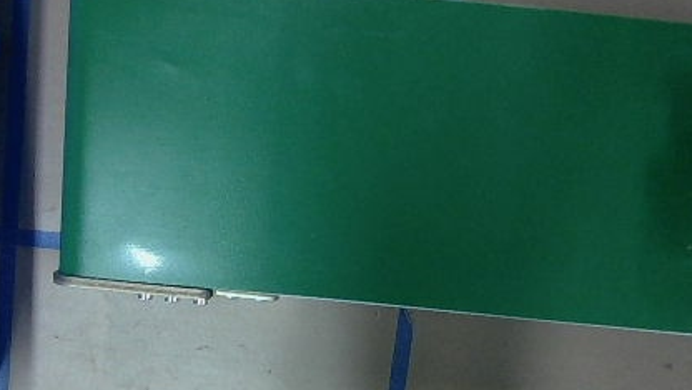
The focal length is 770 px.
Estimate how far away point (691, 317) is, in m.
0.389
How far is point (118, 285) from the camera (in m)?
0.390
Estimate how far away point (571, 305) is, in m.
0.389
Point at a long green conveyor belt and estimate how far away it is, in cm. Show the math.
Position in the image: (275, 137)
Edge pixels: (443, 307), (471, 3)
Apparent span = √((471 - 443)² + (307 - 3)²) = 305 px
Physical span ≈ 14.7 cm
Distance from the camera = focal length × physical span / apparent span = 770 × 14.7 / 305 = 37.1 cm
